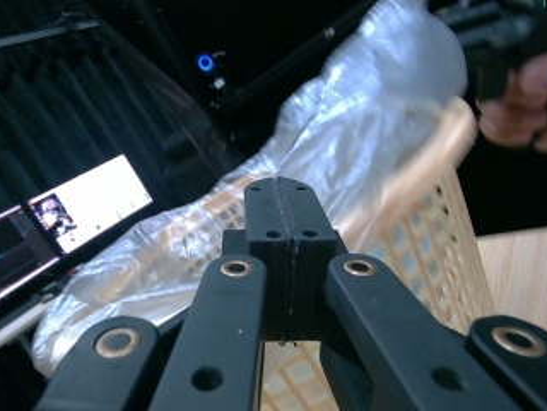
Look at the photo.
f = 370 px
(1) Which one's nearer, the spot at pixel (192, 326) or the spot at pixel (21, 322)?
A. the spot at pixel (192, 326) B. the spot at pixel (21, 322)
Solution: A
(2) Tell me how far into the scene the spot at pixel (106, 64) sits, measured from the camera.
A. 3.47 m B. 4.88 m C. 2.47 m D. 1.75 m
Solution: C
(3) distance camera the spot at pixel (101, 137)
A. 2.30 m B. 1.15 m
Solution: A
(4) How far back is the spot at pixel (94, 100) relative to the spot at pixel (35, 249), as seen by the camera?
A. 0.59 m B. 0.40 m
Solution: A
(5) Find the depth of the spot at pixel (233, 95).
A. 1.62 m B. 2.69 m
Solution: A
